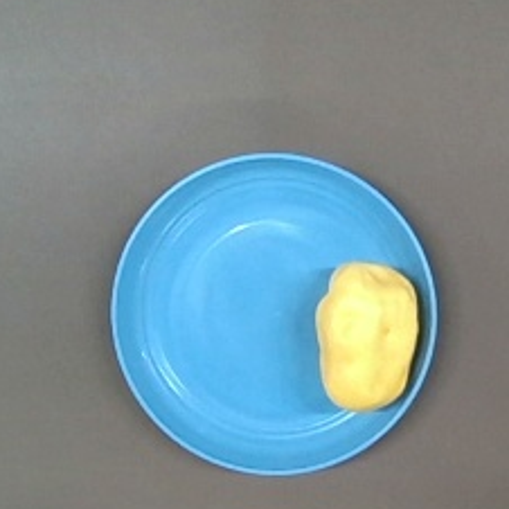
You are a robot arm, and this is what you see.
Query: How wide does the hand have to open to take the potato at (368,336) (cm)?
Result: 6.0
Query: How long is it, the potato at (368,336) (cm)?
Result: 8.7
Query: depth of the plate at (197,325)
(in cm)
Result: 55.4
